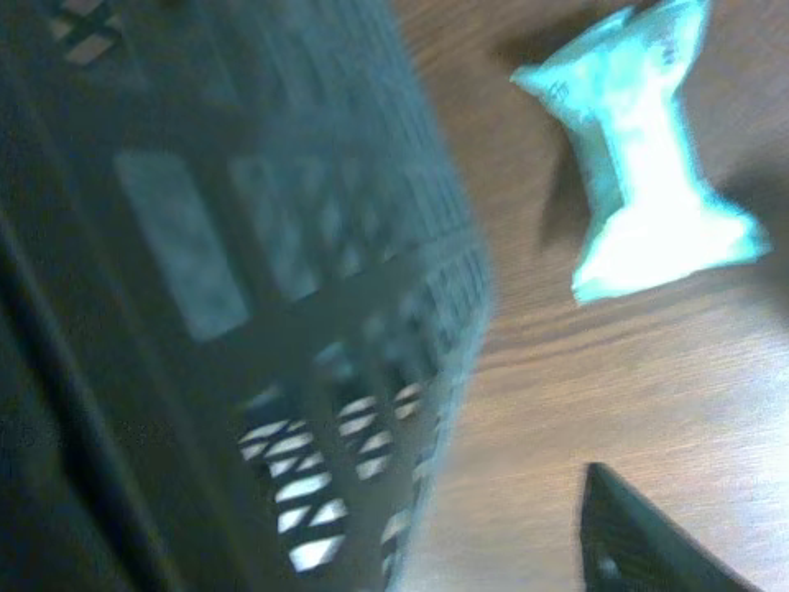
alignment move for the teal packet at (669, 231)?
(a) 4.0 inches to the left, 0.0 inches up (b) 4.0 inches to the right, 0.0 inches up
b
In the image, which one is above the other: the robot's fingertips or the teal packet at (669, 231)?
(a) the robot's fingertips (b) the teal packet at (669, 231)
b
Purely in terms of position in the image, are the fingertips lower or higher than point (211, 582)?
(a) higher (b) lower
a
